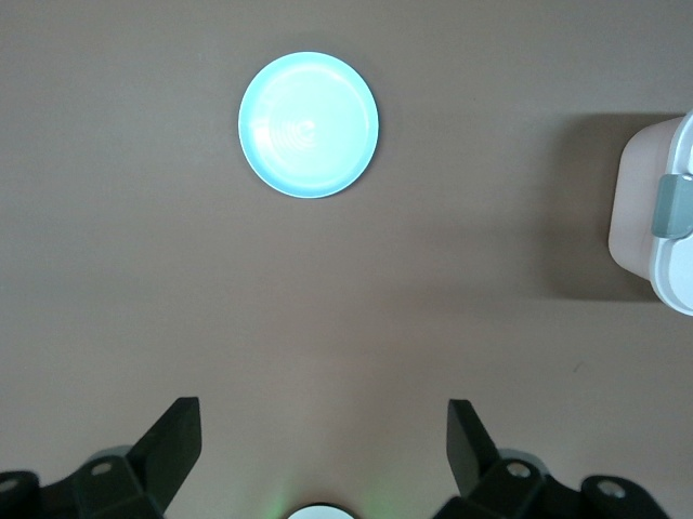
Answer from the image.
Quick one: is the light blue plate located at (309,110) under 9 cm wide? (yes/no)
No
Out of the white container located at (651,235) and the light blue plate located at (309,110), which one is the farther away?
I think the light blue plate.
